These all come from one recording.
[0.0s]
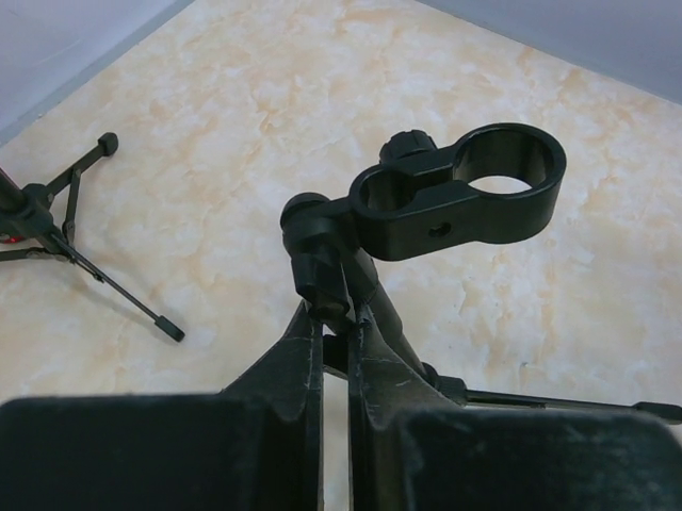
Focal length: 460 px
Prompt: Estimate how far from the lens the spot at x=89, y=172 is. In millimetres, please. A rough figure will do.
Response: 383 mm

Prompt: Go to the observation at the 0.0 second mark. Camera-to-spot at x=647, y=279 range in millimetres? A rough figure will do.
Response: 349 mm

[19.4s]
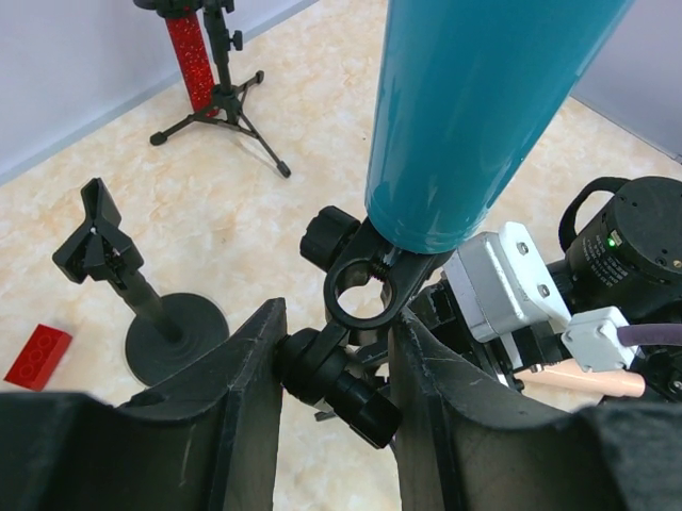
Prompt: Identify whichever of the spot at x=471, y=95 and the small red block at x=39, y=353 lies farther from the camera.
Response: the small red block at x=39, y=353

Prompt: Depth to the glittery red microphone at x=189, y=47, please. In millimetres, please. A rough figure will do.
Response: 562 mm

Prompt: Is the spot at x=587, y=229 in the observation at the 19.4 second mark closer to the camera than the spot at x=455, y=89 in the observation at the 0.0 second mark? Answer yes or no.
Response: yes

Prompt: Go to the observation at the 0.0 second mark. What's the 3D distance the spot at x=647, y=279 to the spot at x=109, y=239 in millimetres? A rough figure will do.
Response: 414 mm

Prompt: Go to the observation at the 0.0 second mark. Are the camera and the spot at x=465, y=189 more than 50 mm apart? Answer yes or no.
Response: yes

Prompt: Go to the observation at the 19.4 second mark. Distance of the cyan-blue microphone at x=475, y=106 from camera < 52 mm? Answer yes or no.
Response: no

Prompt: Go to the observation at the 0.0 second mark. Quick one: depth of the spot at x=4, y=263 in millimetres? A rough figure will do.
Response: 341 mm

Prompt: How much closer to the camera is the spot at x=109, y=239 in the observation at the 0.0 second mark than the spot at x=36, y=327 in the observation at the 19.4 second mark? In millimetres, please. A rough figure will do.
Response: 151 mm

